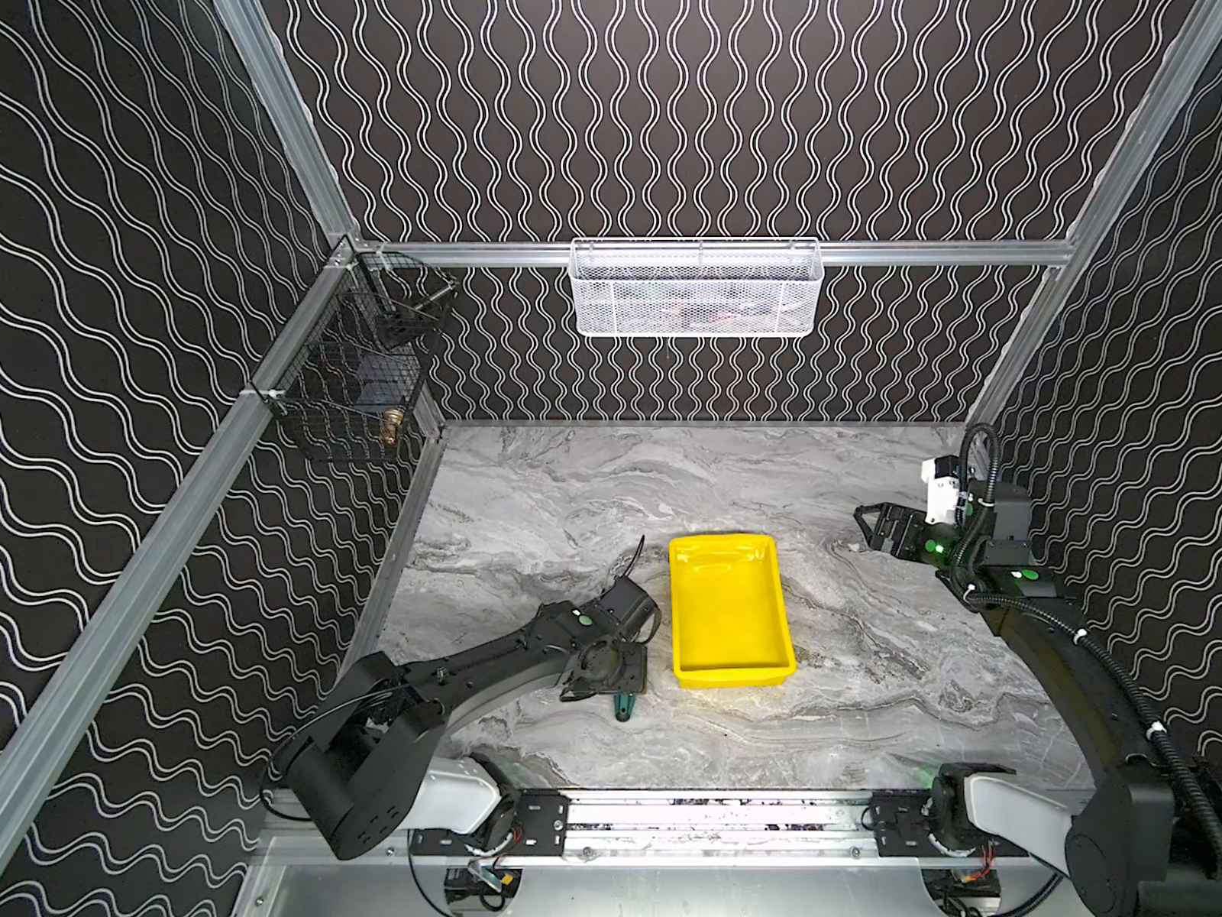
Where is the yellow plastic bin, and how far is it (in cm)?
(729, 614), 93.5 cm
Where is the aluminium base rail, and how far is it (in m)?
(601, 827), 0.767 m
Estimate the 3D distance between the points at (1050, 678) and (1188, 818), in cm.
12.7
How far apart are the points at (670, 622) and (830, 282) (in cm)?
66.3
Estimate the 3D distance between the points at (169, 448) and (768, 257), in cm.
83.5
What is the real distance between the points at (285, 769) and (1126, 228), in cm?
123.8
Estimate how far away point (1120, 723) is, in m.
0.450
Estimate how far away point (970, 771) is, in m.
0.664
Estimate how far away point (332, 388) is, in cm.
94.5
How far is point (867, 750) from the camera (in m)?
0.822
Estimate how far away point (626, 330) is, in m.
0.926
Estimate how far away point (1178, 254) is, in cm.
77.0
